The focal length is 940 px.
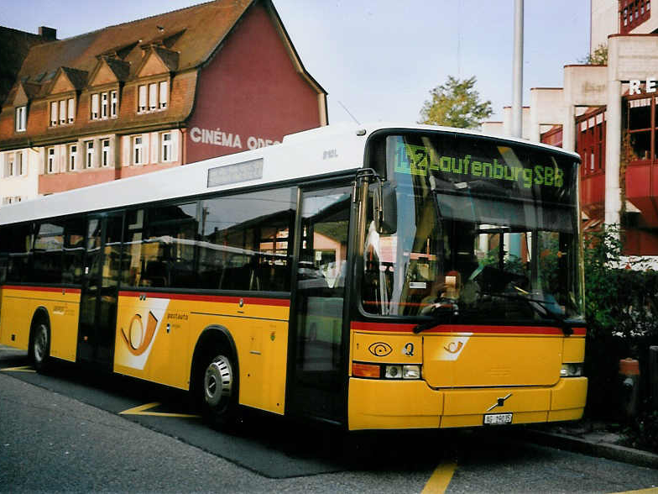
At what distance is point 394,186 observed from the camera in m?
7.33

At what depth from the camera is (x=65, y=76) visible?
1914cm

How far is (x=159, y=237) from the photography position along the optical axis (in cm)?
1081

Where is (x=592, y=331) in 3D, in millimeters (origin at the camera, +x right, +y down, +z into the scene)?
(2951, 943, 10547)

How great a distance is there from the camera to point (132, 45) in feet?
60.4

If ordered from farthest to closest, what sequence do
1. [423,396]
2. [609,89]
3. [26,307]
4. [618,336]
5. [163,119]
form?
1. [163,119]
2. [609,89]
3. [26,307]
4. [618,336]
5. [423,396]

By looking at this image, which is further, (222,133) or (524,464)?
(222,133)

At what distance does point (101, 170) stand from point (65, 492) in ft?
94.4

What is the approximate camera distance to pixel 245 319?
8878 millimetres

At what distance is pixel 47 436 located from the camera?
28.6 ft

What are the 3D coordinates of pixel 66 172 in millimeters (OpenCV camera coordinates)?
(-8788, -2489, 31285)

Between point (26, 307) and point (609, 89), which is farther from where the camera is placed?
point (609, 89)

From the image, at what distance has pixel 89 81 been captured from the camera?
17049mm

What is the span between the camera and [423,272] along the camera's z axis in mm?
7319

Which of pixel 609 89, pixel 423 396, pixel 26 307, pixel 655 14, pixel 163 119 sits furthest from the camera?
pixel 163 119

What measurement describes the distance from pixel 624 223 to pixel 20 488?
862 centimetres

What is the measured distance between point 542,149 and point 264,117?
13.8 m

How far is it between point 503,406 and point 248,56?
52.1 feet

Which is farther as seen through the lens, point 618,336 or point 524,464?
point 618,336

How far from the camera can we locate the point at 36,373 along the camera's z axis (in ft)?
45.4

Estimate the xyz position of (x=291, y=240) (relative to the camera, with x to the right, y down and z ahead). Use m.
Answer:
(-0.33, -0.06, 8.38)

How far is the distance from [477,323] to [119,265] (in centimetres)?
569

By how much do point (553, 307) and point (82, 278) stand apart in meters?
6.95
